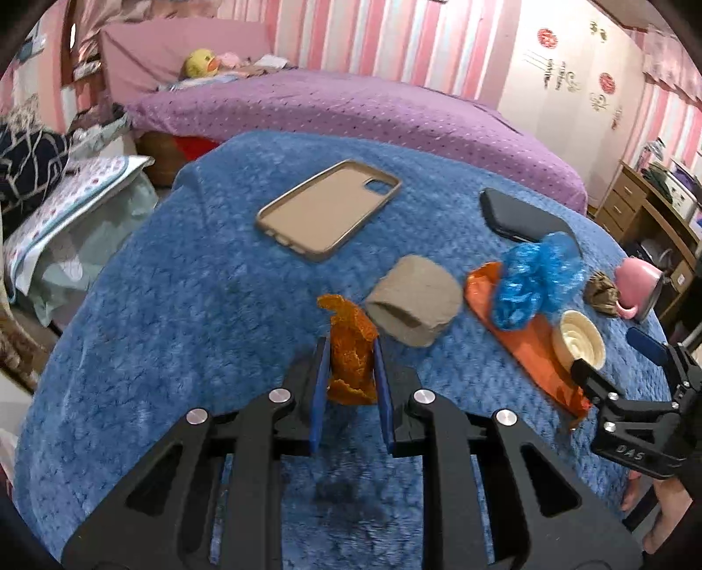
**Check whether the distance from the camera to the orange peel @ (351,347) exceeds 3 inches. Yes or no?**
Yes

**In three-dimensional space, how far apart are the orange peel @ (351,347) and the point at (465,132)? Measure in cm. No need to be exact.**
Roughly 93 centimeters

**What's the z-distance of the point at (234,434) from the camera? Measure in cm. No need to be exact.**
Roughly 6 centimeters

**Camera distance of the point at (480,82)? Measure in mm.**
Roughly 1942 millimeters

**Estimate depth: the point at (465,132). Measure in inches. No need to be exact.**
Roughly 30 inches

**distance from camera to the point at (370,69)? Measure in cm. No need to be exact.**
Roughly 208 centimeters

